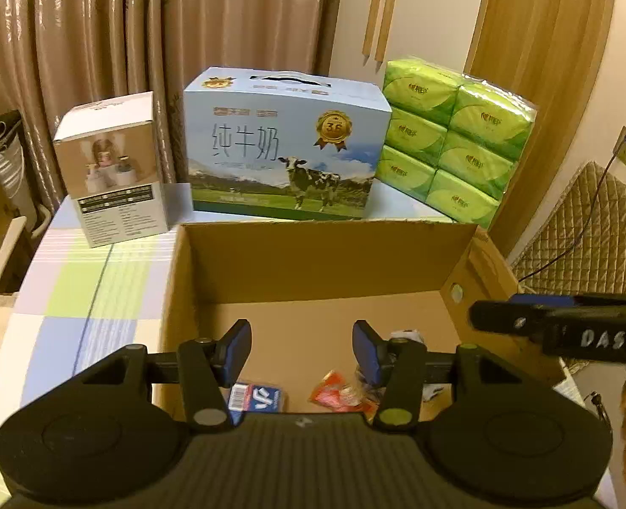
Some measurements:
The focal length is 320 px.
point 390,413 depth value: 0.06 m
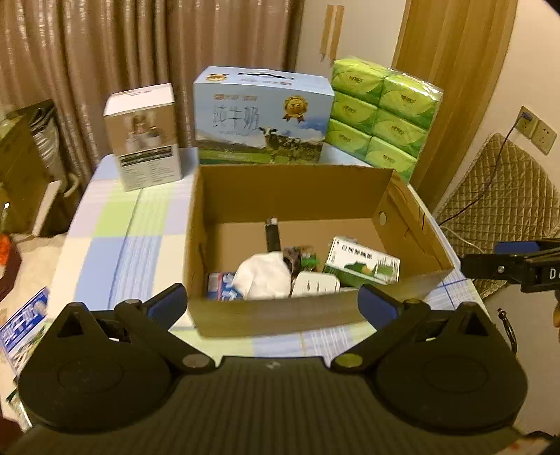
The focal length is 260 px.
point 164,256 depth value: 0.41 m
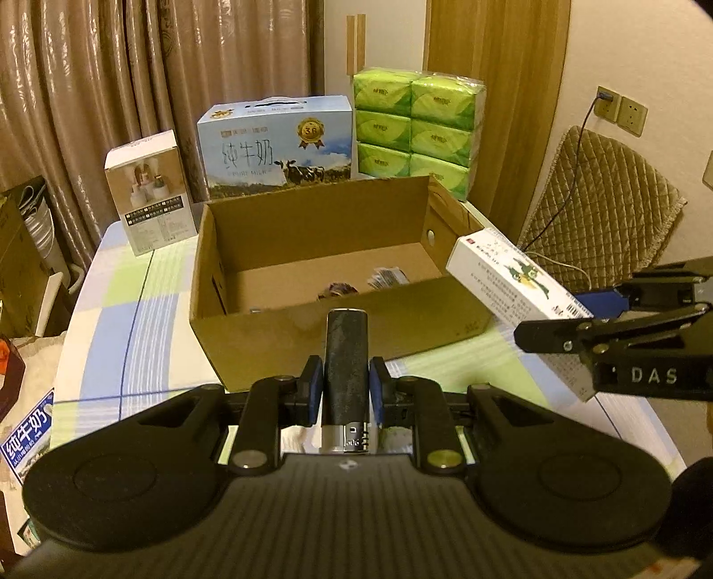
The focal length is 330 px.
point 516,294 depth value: 0.17 m
